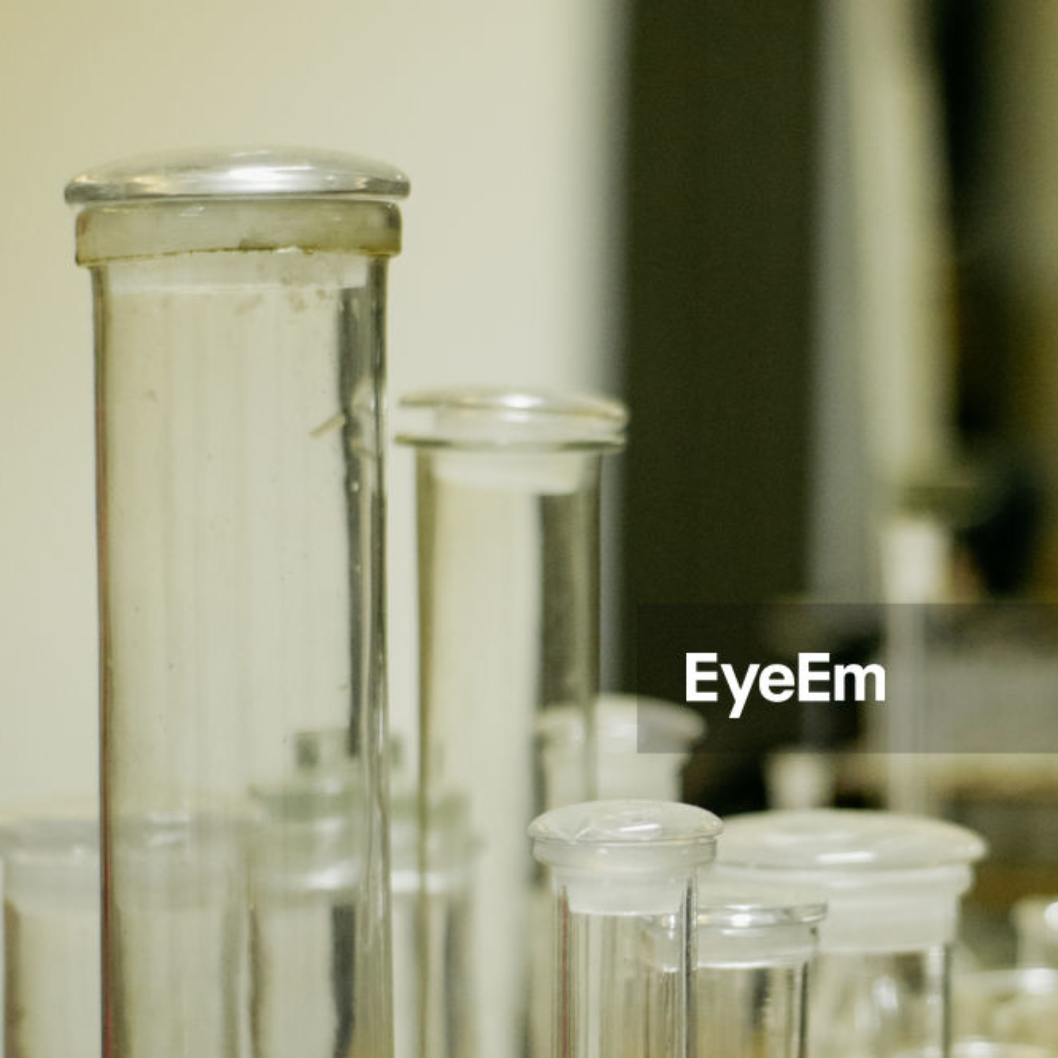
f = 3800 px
The glass jar lid near x=237, y=175 — real length?
=> 0.101 metres
